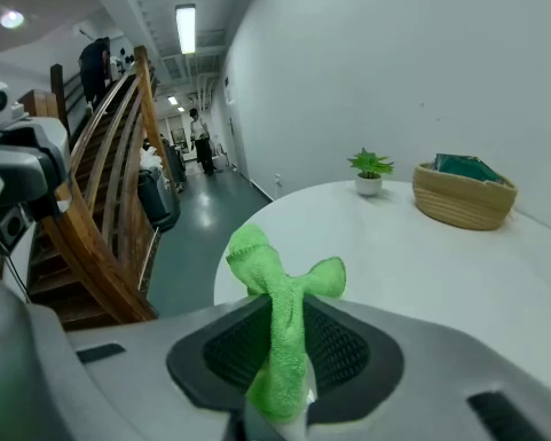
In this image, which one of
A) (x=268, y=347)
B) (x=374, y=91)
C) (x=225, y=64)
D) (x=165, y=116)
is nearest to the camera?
(x=268, y=347)

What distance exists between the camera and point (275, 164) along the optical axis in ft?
5.094

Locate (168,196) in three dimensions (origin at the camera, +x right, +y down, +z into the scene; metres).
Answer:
(-1.257, -0.270, 1.856)

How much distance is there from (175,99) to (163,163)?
3019 millimetres

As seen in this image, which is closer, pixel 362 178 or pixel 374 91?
pixel 362 178

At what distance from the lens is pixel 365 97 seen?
512mm

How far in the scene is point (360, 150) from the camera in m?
0.638

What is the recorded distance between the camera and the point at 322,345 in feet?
0.269

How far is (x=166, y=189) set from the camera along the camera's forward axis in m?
1.830

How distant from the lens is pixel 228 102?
2.728 m

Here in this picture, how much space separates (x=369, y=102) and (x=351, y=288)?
2.191 ft

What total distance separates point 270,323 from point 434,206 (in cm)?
33.6

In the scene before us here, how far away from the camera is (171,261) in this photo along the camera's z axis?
4.444 ft

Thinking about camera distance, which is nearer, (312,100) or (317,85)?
(317,85)

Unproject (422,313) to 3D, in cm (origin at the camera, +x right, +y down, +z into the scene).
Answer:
(14.7, 9.7, 13.0)

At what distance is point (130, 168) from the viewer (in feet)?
4.188

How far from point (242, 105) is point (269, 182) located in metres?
1.196

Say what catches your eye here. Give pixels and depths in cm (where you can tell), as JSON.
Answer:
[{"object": "table", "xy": [457, 278]}, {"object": "cloth", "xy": [276, 267], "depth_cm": 12.1}]
